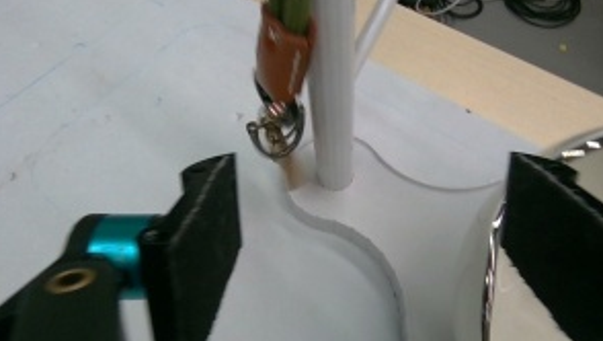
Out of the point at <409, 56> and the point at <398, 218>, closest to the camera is the point at <398, 218>.
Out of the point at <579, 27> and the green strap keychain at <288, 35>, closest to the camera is the green strap keychain at <288, 35>.
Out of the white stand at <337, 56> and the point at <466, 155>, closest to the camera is the white stand at <337, 56>.
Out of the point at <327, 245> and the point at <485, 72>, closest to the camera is the point at <327, 245>.
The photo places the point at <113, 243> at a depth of 0.078m.
